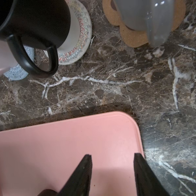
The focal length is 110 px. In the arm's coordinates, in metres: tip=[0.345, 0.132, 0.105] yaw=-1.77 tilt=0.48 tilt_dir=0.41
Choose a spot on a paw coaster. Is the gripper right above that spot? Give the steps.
Paw coaster: pixel (133, 37)
Where the gripper would land: (127, 125)
Offset right in the image ~ 0.008 m
Offset up in the image ~ 0.129 m
Image right, in the arm's axes = (cos(yaw), sin(yaw)) = (cos(-1.77), sin(-1.77)) = (-0.198, -0.980)
Image up, in the arm's axes = (-sin(yaw), cos(yaw)) = (0.980, -0.198)
Move = offset right * image right + offset up * image up = 0.008 * (-0.198, -0.980) + 0.129 * (0.980, -0.198) = (0.125, -0.033) m
New position = tip + move = (0.345, 0.132) + (0.125, -0.033) = (0.470, 0.099) m
Length of the move = sqrt(0.125**2 + (-0.033)**2) = 0.129 m
Lined up (within 0.02 m)? 0.129 >= 0.02, so no
